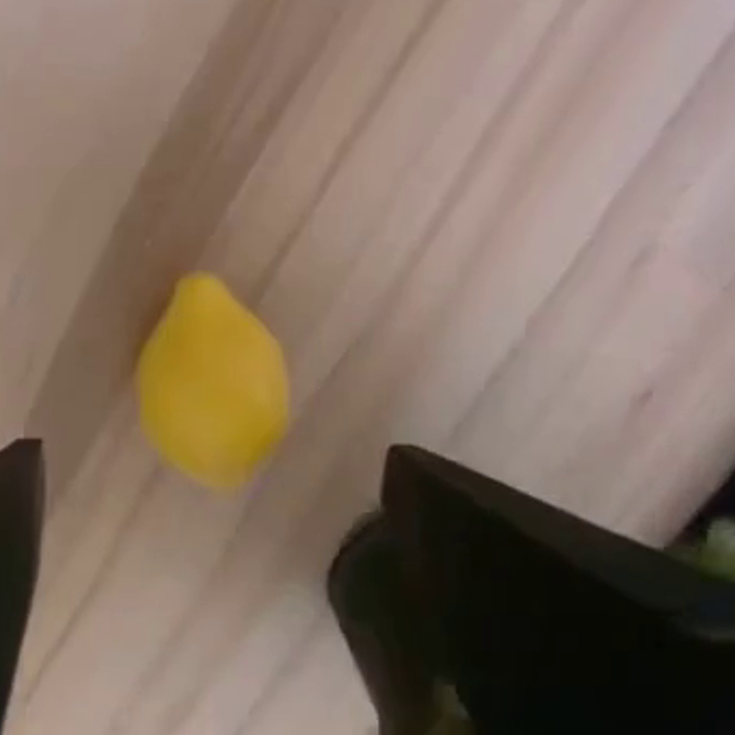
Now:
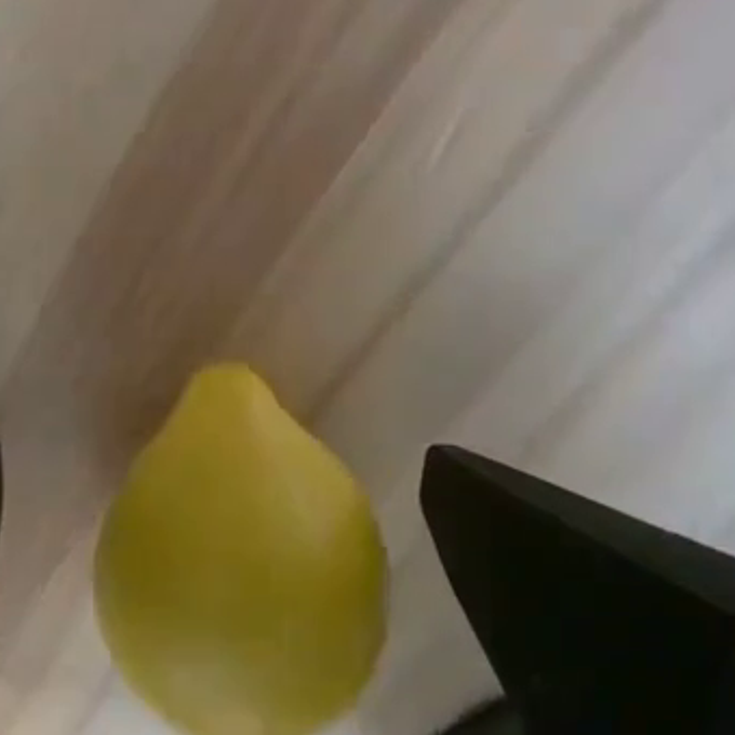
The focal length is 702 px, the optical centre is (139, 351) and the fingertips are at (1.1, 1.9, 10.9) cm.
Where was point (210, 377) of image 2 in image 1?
[191, 284]
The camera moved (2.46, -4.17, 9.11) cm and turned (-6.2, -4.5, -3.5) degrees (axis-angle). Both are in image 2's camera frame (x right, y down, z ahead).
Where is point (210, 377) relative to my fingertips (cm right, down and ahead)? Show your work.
Match in image 1: (191, 284)
Lens distortion: small
With the camera's turn undone = (191, 284) rotated by (6.2, 4.5, 3.5) degrees = (255, 210)
Parallax in y = 210 − 377 = -167 px
Pixels from centre = 210 − 351 = -141 px
Depth = (focal length × move down − pixels from centre × move ahead) / parallax = (702 × (-4.17) − (-141) × 9.11) / (-167) = (-2927.34 − (-1284.51)) / (-167) = -1642.83 / (-167) = 9.8 cm
Right of the camera = (x − centre x) × depth / focal length = (210 − 139) × 9.8 / 702 = 1.0 cm
Down from the camera = (y − centre y) × depth / focal length = (377 − 351) × 9.8 / 702 = 0.4 cm
From the fingertips = (right, down, depth) − fingertips = (1.0, 0.4, 9.8) − (1.1, 1.9, 10.9) = (-0.1, -1.5, -1.1) cm
Would closing now pinch that exact spot? maybe
